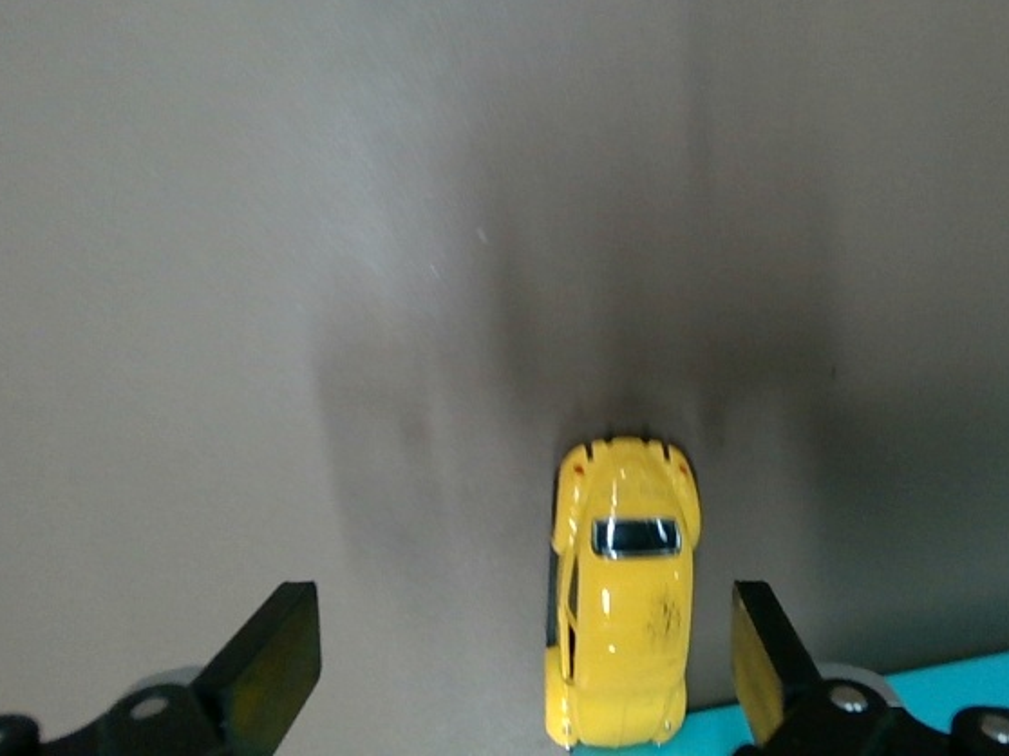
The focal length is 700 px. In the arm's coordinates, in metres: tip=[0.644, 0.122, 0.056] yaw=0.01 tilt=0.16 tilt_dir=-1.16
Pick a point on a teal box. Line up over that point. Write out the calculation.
Teal box: at (1000, 684)
Where the gripper would land: (527, 470)
Error right in the picture ≈ 0.166 m
Error up in the picture ≈ -0.085 m
Picture right, in the arm's axes = (cos(yaw), sin(yaw)) = (cos(0.01), sin(0.01)) = (1.000, 0.010)
Picture up, in the arm's axes = (-sin(yaw), cos(yaw)) = (-0.010, 1.000)
Move = error right · picture right + error up · picture up = 0.166 · (1.000, 0.010) + (-0.085) · (-0.010, 1.000) = (0.167, -0.083) m
Goal = tip + move = (0.644, 0.122) + (0.167, -0.083) = (0.811, 0.039) m
Distance to move = √(0.167² + (-0.083)²) = 0.186 m
Lined up to begin with (within 0.02 m)? 0.186 ≥ 0.02, so no
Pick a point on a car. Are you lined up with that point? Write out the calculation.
Car: at (621, 612)
Where the gripper would land: (527, 470)
Error right in the picture ≈ 0.028 m
Error up in the picture ≈ -0.033 m
Picture right, in the arm's axes = (cos(yaw), sin(yaw)) = (cos(0.01), sin(0.01)) = (1.000, 0.010)
Picture up, in the arm's axes = (-sin(yaw), cos(yaw)) = (-0.010, 1.000)
Move = error right · picture right + error up · picture up = 0.028 · (1.000, 0.010) + (-0.033) · (-0.010, 1.000) = (0.028, -0.033) m
Goal = tip + move = (0.644, 0.122) + (0.028, -0.033) = (0.672, 0.089) m
Distance to move = √(0.028² + (-0.033)²) = 0.043 m
Lined up (within 0.02 m)? 0.043 ≥ 0.02, so no
